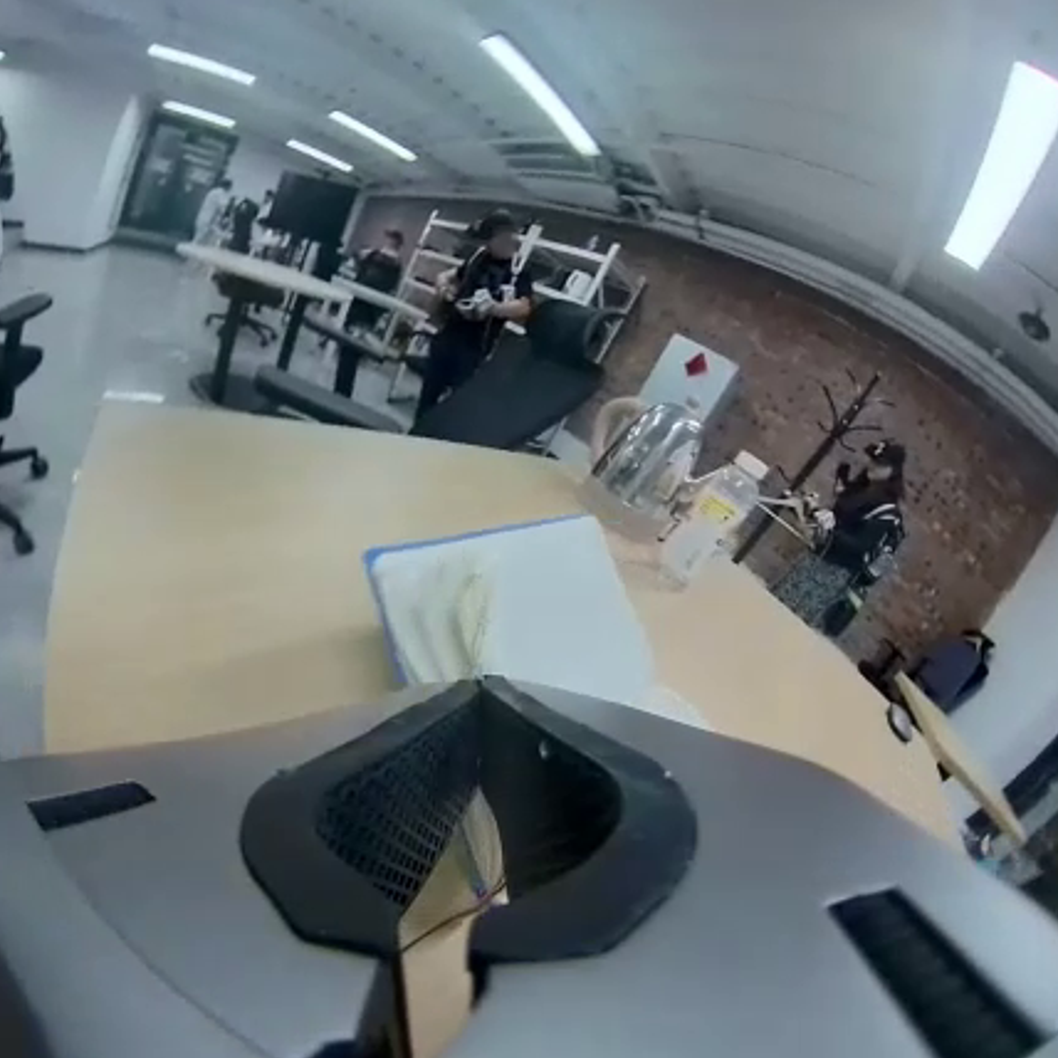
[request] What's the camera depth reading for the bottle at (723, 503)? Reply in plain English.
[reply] It's about 40.9 centimetres away.
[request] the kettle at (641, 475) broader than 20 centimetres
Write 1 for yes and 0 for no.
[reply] 0
